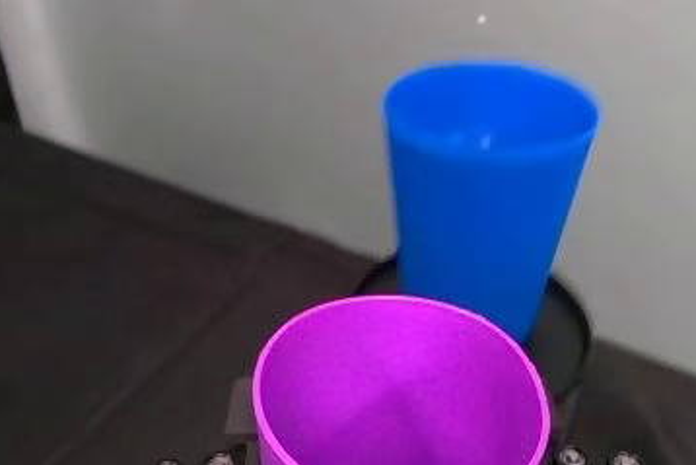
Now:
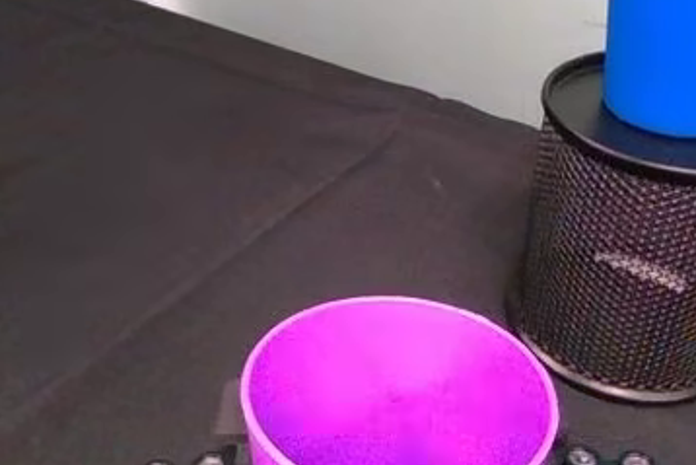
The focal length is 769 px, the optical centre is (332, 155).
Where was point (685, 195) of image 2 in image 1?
hidden
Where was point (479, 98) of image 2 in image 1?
[366, 180]
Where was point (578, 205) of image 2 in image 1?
hidden
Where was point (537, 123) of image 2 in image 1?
hidden
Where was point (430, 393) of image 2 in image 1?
moved
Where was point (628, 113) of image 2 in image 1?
hidden
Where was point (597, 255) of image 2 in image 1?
out of view
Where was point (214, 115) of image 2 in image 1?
[67, 267]
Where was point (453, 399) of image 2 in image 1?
moved
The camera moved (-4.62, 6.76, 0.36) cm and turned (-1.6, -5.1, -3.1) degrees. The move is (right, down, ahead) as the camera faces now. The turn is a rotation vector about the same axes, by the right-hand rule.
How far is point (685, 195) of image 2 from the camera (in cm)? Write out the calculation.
Same point in image 1: hidden, so can't triangulate
Estimated depth ≈ 22.4 cm
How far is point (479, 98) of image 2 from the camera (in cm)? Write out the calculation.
Same point in image 1: (366, 180)
Lens distortion: small
Corrected for the turn = (366, 180) rotated by (1.6, 5.1, 3.1) degrees = (434, 162)
Parallax in y = 162 − 98 = 64 px
Pixels from centre = 162 − 155 = 7 px
Depth = (focal length × move down − pixels from centre × move ahead) / parallax = (769 × 6.76 − 7 × 0.36) / 64 = (5198.44 − 2.52) / 64 = 5195.92 / 64 = 81.2 cm
